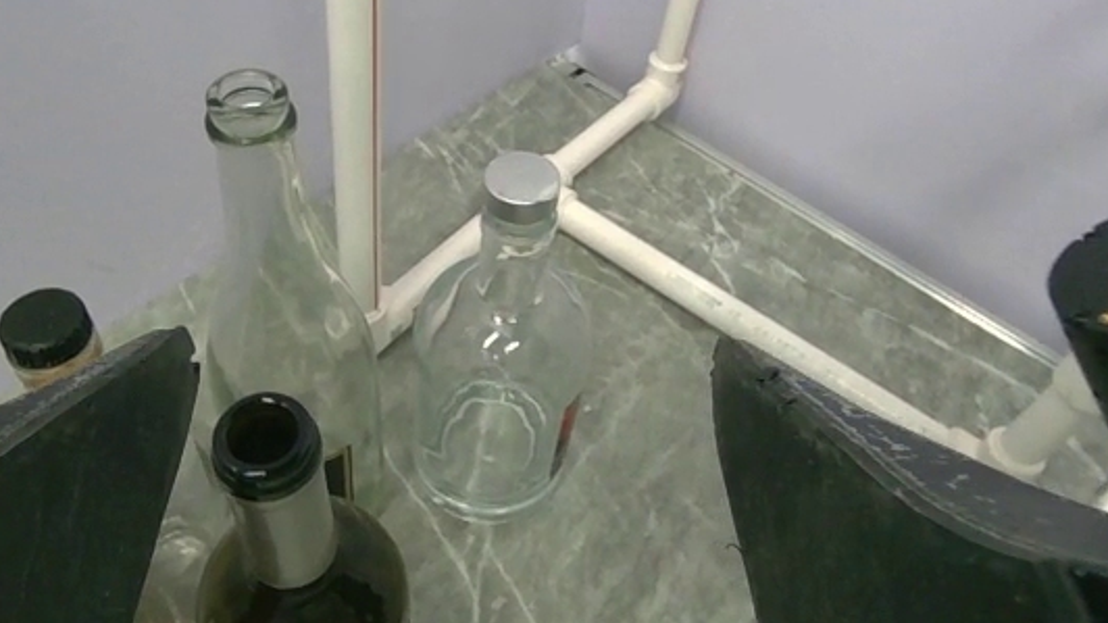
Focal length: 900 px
Query: If the bottle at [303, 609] were picked up and set down at the black cap at [44, 321], which way would it have moved across the image: left or right?
Result: left
Query: To end up at the silver cap at [523, 182], should the bottle be nudged left or right?
Result: right
Query: For the silver cap at [523, 182] to reach the bottle, which vertical direction in the image does it need to move?
Result: down
